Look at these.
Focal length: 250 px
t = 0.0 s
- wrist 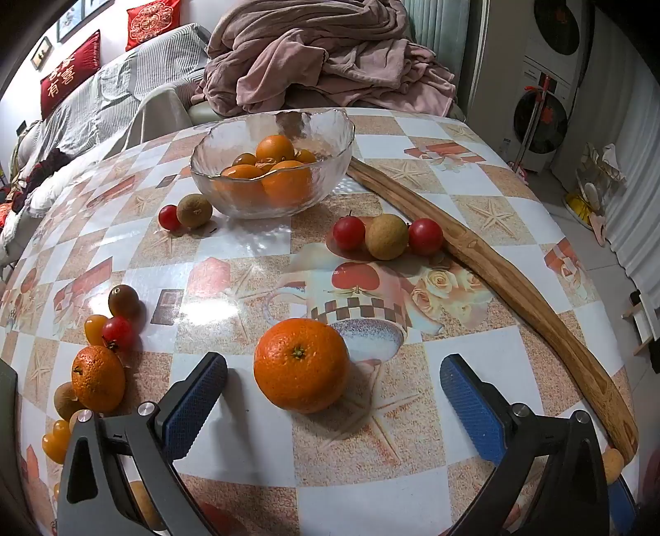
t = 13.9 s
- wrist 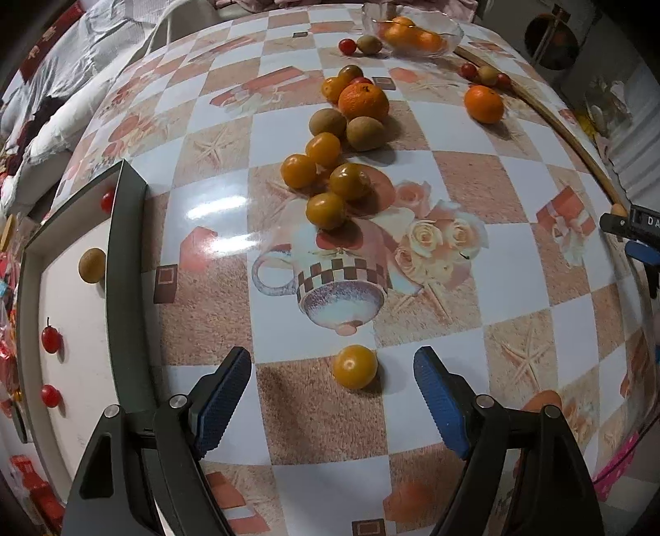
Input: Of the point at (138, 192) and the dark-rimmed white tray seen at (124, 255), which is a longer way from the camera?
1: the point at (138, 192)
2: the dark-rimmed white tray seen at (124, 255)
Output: 1: the point at (138, 192)
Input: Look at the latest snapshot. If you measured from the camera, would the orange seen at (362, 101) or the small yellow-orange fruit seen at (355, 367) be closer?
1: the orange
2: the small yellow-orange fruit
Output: 2: the small yellow-orange fruit
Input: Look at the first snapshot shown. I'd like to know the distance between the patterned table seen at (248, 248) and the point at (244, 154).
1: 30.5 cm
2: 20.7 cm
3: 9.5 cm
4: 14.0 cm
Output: 3: 9.5 cm
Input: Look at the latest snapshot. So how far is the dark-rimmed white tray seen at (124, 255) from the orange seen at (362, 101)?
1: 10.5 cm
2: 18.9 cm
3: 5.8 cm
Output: 2: 18.9 cm
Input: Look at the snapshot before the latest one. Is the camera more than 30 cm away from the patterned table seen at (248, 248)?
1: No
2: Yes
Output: 1: No
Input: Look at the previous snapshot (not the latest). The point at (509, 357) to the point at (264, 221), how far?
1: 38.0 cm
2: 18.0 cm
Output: 2: 18.0 cm
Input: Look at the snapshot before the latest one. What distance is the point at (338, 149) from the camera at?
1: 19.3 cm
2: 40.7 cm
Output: 1: 19.3 cm
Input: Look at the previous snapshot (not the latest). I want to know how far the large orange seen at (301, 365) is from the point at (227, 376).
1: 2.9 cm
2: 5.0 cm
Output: 2: 5.0 cm
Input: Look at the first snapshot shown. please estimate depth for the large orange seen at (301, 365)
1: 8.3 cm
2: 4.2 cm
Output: 1: 8.3 cm
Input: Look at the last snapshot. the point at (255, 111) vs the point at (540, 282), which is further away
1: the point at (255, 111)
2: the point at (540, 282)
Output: 1: the point at (255, 111)
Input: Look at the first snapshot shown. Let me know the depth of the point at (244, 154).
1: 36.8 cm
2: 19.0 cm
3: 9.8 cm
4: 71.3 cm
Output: 2: 19.0 cm
